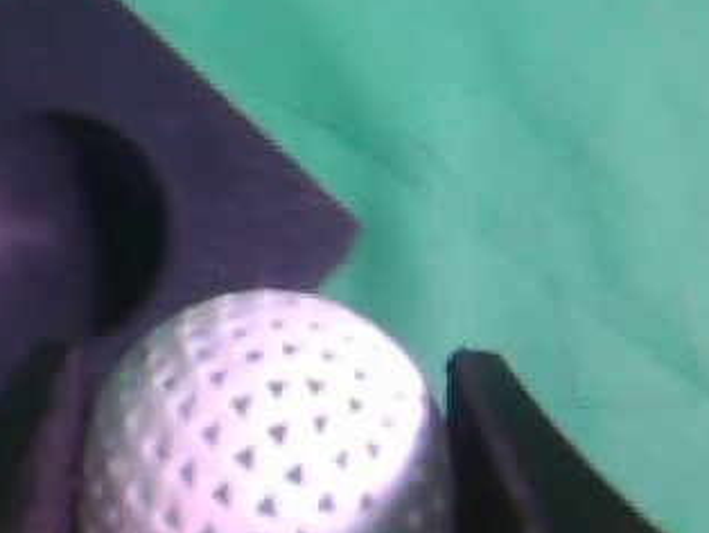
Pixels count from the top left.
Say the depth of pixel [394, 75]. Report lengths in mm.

291

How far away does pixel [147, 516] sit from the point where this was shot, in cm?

10.1

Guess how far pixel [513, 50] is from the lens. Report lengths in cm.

29.3

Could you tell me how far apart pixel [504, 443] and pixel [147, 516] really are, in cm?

3.2

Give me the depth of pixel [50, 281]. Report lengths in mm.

210

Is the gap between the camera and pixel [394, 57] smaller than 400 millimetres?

yes

